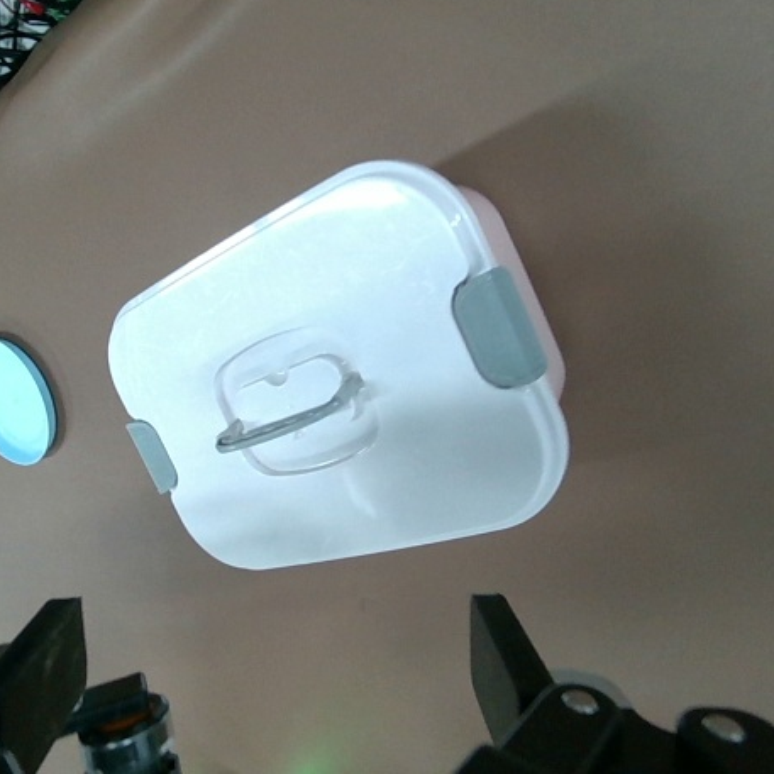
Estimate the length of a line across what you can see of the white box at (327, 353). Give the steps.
Actual size ≈ 23.9 cm
Endpoints: (267, 215), (411, 545)
Size in pixels = √((411 - 267)² + (545 - 215)²) = 360 px
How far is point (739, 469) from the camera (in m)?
0.462
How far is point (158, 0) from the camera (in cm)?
58.6
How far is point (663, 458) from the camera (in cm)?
48.6
